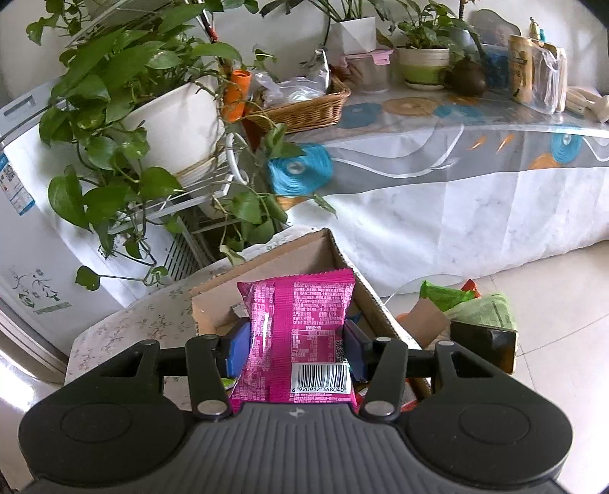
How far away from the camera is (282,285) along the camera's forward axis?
0.142 metres

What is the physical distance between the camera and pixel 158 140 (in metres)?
0.325

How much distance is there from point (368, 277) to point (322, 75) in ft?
1.425

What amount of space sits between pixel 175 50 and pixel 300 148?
24.5 centimetres

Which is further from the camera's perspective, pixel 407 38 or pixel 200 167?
pixel 407 38

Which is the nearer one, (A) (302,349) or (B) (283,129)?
(A) (302,349)

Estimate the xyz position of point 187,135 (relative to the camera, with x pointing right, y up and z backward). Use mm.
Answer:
(-154, 177, -354)

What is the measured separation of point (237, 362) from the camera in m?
0.106

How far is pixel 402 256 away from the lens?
22.37 inches

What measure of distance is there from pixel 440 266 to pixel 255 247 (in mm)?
413

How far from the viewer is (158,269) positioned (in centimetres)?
44.8

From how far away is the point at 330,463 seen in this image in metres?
0.041

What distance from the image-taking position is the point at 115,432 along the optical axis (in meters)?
0.041

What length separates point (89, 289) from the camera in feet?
1.180

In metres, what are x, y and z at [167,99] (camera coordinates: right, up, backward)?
(-0.170, 0.212, -0.303)

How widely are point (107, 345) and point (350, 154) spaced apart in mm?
545

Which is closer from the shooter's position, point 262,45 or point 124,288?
point 124,288

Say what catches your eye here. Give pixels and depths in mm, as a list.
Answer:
- pink packet (301,334): 133 mm
